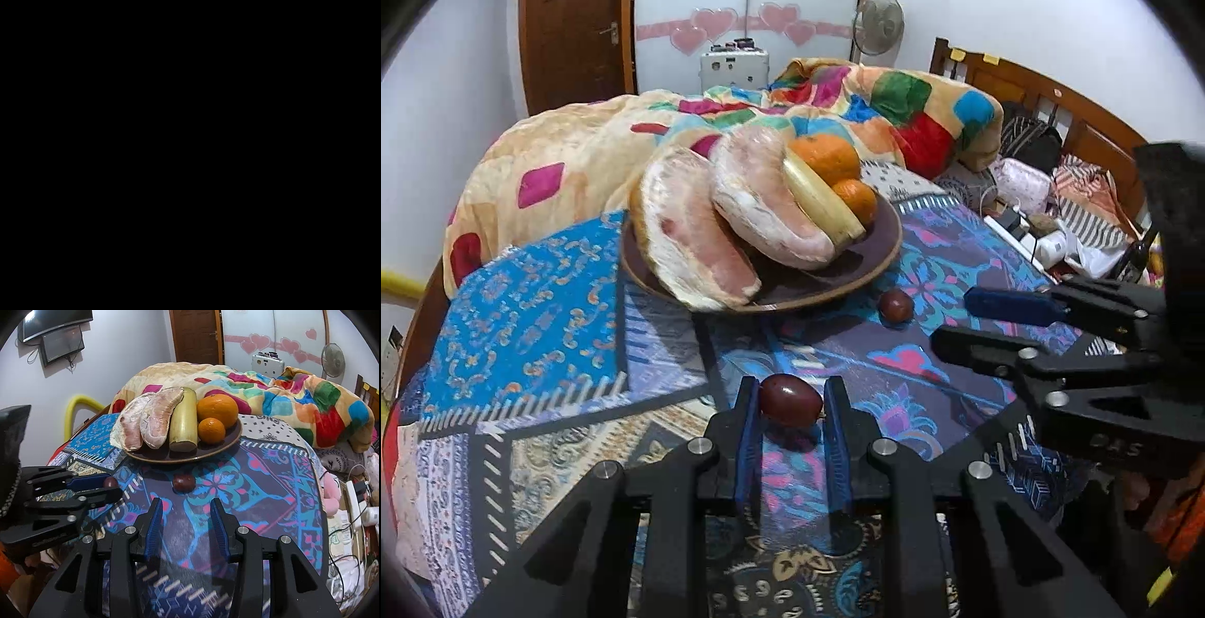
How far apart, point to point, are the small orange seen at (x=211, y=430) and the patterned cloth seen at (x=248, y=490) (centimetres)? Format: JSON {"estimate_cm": 8.5}
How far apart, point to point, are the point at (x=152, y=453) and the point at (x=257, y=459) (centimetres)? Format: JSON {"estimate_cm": 14.2}
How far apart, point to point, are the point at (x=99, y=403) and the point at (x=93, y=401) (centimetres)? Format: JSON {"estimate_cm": 9.9}
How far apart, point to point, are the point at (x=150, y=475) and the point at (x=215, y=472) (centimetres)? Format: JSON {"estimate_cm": 7.9}
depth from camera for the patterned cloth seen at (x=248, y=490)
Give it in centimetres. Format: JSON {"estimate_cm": 14.8}
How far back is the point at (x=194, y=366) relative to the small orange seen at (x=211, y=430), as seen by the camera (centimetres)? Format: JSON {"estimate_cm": 60.7}
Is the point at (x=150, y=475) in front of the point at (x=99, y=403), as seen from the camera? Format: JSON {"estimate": true}
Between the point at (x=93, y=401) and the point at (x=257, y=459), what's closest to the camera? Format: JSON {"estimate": "point at (x=257, y=459)"}
